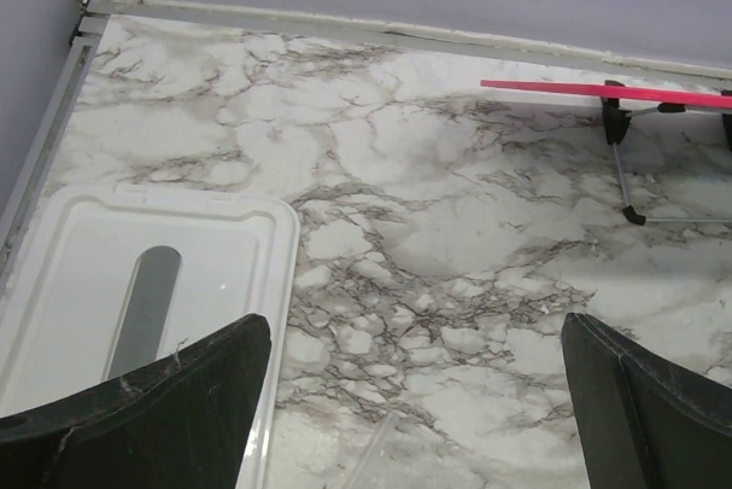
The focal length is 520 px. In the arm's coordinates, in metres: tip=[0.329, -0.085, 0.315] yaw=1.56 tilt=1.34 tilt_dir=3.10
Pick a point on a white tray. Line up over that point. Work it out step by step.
White tray: at (133, 290)
Spot straight below the gripper: (374, 450)
Offset right in the image ~ -0.202 m
Offset up in the image ~ 0.118 m
Image right, in the arm's axes = (cos(yaw), sin(yaw)) = (cos(1.56), sin(1.56)) = (0.011, 1.000)
Image up, in the arm's axes = (-sin(yaw), cos(yaw)) = (-1.000, 0.011)
Move = offset right * image right + offset up * image up = -0.202 * (0.011, 1.000) + 0.118 * (-1.000, 0.011) = (-0.120, -0.201) m
Target = tip + move = (0.329, -0.085) + (-0.120, -0.201) = (0.209, -0.286) m
Distance to move = sqrt((-0.120)**2 + (-0.201)**2) = 0.234 m
Lined up already (within 0.02 m)? 0.234 >= 0.02, so no
